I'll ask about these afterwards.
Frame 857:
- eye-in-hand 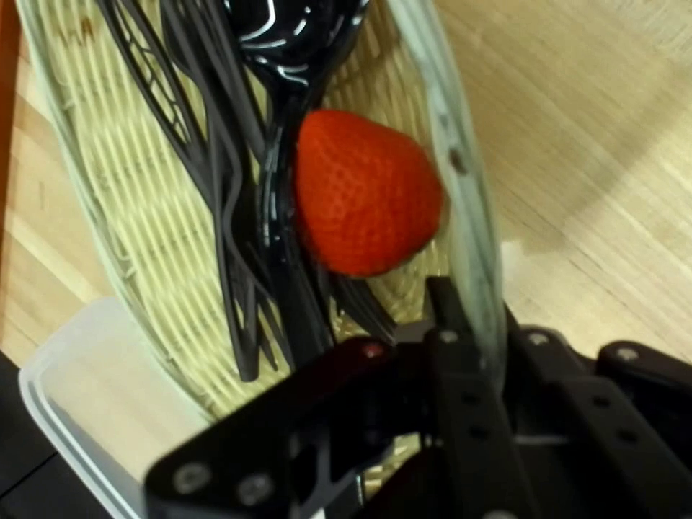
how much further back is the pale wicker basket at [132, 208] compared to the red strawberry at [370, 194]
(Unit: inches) 2.8
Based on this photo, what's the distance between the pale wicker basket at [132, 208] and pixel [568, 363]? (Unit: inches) 7.1
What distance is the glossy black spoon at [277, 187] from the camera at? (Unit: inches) 6.7
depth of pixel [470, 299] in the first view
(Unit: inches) 5.2
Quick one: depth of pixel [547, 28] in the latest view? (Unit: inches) 7.4
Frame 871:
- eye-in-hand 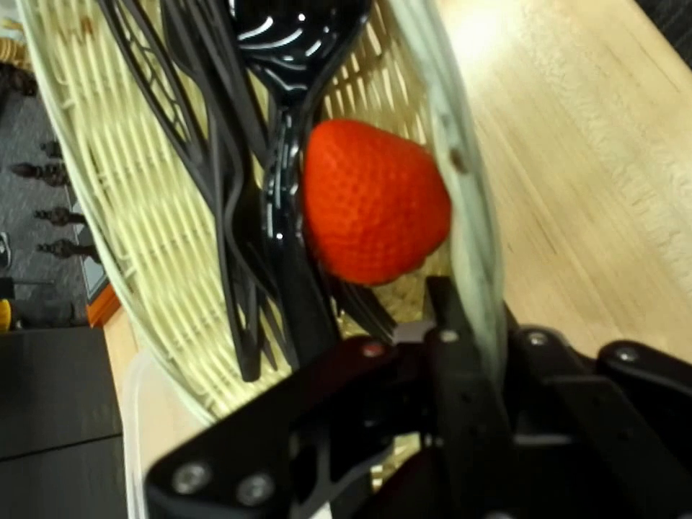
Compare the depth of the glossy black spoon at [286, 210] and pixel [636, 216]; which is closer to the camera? glossy black spoon at [286, 210]
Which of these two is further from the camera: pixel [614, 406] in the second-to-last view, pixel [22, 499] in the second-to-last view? pixel [22, 499] in the second-to-last view
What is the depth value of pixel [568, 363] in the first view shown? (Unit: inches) 4.5
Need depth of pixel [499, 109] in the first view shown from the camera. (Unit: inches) 8.2
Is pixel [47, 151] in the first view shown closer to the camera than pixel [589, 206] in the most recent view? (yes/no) no
